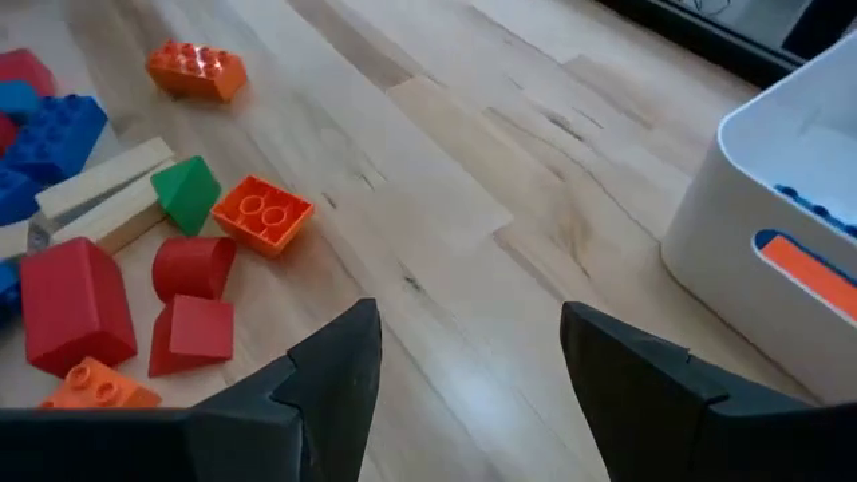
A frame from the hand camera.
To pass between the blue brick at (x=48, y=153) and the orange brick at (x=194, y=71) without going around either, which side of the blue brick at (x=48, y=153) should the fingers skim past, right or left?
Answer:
right
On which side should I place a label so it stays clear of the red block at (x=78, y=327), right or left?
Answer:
right
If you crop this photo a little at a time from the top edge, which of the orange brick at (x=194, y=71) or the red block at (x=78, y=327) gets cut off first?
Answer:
the orange brick
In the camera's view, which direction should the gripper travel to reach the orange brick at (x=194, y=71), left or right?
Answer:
left
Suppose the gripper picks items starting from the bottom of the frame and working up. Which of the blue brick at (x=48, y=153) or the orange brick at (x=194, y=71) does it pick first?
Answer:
the blue brick
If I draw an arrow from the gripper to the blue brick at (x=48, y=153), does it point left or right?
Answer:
left
